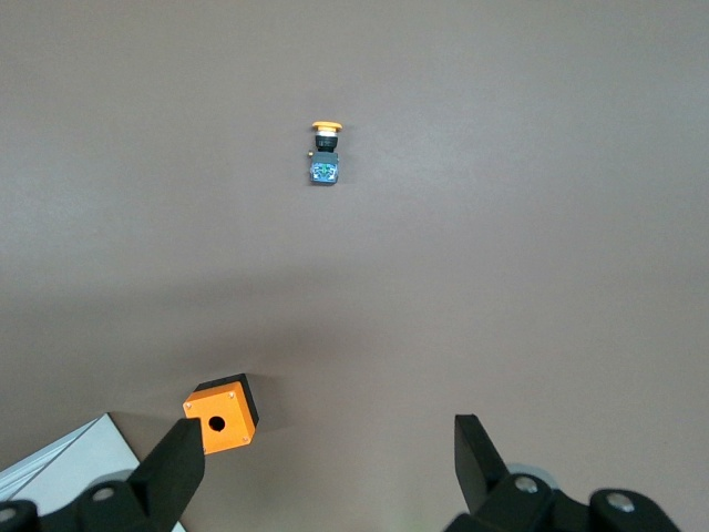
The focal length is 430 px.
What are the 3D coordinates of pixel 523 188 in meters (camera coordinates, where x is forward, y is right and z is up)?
(0.593, 0.231, 0.109)

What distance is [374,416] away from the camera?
0.636 m

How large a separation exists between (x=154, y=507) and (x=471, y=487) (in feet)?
0.298

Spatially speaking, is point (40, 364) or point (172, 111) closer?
point (172, 111)

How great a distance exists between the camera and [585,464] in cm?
65.7

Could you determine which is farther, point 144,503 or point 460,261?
point 460,261

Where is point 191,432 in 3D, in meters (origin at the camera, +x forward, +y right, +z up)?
(0.141, -0.055, -0.054)

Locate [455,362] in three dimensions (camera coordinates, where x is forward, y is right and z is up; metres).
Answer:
(0.627, 0.145, -0.139)

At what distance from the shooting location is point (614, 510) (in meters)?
0.093

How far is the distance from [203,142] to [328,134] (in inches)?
6.74

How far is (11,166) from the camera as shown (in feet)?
1.871

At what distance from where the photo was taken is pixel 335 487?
65.2 cm

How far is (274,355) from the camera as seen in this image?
618mm

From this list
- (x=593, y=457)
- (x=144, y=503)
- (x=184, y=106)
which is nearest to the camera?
(x=144, y=503)

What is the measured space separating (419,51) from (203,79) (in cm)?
28.7

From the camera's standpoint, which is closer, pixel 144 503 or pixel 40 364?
pixel 144 503

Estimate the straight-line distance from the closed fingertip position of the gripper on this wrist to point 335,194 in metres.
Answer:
0.454

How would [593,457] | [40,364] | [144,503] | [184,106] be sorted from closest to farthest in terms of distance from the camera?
[144,503] → [184,106] → [40,364] → [593,457]

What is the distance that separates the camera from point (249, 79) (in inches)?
22.14

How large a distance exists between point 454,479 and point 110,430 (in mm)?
513

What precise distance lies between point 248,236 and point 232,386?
0.673ft

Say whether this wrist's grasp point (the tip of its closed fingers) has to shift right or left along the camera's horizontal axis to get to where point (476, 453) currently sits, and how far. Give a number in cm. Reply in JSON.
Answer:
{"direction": "right", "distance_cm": 4.5}

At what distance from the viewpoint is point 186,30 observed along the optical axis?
1.809 feet

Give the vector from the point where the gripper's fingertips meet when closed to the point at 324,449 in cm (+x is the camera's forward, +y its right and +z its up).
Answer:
(47.8, -3.9, -21.3)

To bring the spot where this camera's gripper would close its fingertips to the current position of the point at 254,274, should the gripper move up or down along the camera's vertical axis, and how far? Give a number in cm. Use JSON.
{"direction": "up", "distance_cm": 5.1}

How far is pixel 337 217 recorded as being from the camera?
592mm

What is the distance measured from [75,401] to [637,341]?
830 millimetres
